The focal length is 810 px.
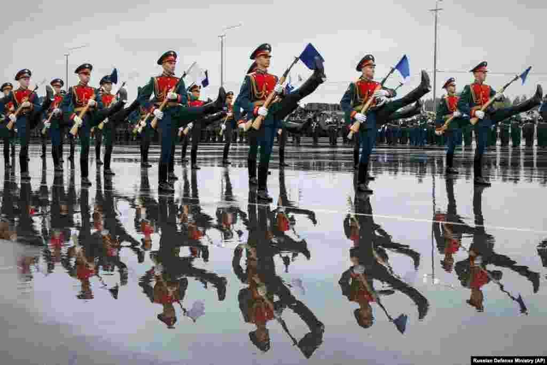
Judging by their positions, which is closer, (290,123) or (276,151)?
(290,123)

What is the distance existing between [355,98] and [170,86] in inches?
126

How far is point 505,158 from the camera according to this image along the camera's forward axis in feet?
83.4

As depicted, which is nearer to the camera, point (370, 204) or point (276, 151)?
point (370, 204)

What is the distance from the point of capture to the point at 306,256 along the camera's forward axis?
6797mm

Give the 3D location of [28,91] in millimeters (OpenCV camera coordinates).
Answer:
(-5317, -1967, 17484)

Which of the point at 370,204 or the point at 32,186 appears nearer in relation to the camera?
the point at 370,204

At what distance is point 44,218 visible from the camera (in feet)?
30.7

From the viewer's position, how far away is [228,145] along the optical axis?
22.6 m

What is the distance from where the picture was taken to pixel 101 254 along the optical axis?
6809 millimetres

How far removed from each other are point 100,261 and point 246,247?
4.65 ft

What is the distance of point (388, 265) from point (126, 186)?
8.49 metres

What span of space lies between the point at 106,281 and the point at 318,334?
1.92 m

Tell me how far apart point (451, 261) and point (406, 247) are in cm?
80

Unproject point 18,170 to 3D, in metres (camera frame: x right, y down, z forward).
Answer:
(-5.94, -0.27, 18.80)

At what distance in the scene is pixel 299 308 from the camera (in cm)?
497

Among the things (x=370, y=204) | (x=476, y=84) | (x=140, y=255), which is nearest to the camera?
(x=140, y=255)

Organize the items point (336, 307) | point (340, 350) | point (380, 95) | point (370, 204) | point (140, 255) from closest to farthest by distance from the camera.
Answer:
point (340, 350)
point (336, 307)
point (140, 255)
point (370, 204)
point (380, 95)

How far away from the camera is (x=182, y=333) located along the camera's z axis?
4.41 m

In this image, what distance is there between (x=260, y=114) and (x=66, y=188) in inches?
157

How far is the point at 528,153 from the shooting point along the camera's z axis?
3147 cm

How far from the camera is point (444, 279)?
19.0 feet

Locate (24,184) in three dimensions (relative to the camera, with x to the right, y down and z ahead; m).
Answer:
(-4.50, 0.03, 14.59)
